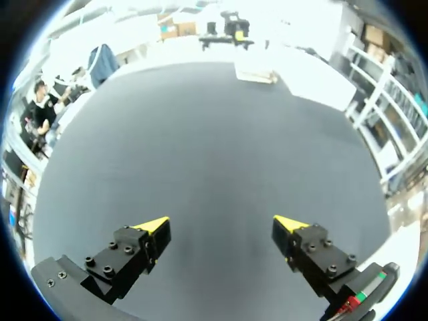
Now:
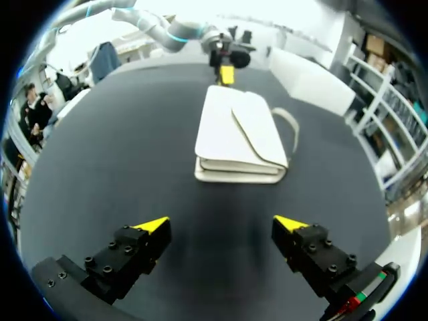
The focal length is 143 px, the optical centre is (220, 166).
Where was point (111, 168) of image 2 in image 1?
[123, 176]
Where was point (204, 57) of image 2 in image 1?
[204, 55]
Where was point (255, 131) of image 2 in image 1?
moved
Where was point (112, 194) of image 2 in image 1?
[126, 201]
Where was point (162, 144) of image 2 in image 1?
[171, 150]
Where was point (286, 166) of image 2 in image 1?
moved
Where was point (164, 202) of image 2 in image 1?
[178, 205]
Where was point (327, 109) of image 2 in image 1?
[328, 104]
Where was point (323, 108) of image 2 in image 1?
[324, 103]
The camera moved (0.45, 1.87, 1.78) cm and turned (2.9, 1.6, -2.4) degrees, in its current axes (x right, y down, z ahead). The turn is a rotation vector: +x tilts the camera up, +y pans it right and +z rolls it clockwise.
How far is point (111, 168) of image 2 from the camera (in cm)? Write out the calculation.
Same point in image 1: (123, 176)
Lens distortion: too large to triangulate
Estimated depth ~ 20.7 cm
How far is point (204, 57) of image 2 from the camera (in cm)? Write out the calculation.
Same point in image 1: (204, 55)
Lens distortion: too large to triangulate
Estimated depth ~ 64.9 cm
